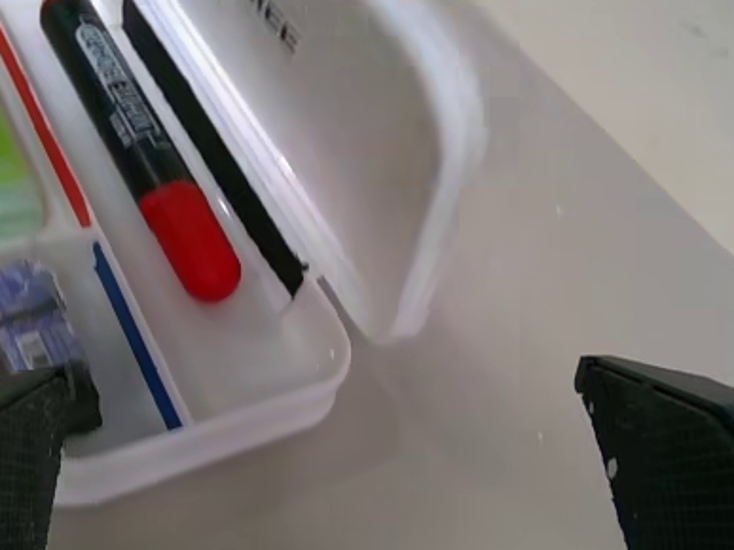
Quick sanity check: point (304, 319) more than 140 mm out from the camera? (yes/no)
Yes
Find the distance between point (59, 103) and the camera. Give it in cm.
~22.8 cm
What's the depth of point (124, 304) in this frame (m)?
~0.180 m
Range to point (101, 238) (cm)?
~18.7 cm
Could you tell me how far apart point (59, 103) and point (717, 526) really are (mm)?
~215 mm
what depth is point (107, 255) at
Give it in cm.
~18.5 cm
